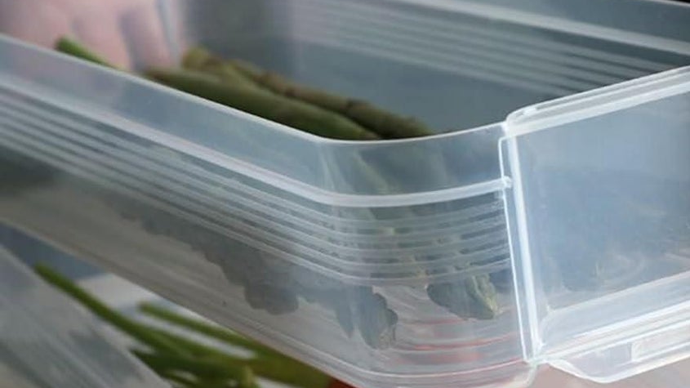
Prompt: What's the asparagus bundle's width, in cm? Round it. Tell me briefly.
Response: Just about 6 centimeters.

